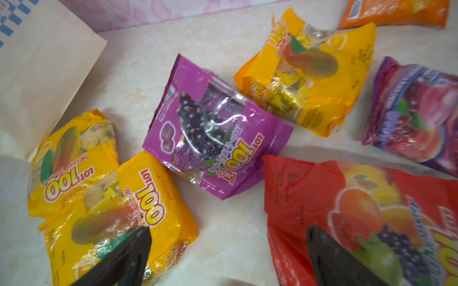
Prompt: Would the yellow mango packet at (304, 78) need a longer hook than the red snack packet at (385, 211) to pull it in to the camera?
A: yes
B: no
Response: A: yes

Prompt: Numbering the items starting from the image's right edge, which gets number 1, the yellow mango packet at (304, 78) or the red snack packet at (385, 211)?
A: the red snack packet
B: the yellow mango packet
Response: A: the red snack packet

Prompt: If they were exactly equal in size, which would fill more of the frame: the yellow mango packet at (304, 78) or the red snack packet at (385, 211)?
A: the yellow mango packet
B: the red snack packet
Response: B: the red snack packet

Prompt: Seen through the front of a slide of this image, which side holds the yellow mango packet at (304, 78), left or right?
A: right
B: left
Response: A: right

